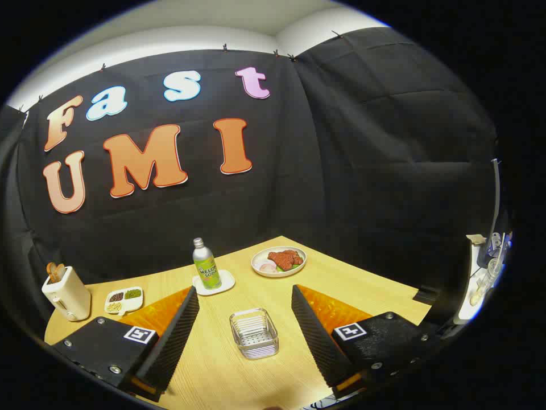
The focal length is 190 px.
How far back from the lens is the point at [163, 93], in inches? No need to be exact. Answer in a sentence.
From the viewpoint of this photo, the point at [163, 93] is 23 inches away.

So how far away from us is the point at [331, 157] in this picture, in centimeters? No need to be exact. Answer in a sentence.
The point at [331, 157] sits 88 centimeters from the camera.

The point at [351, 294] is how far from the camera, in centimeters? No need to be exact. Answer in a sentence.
In this image, the depth of the point at [351, 294] is roughly 40 centimeters.

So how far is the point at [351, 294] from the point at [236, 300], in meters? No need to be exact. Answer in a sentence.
The direct distance between the point at [351, 294] and the point at [236, 300] works out to 0.31 meters.

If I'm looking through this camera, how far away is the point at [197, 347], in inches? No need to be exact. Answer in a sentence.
In camera coordinates, the point at [197, 347] has a depth of 10 inches.

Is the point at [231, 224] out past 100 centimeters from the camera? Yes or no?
No

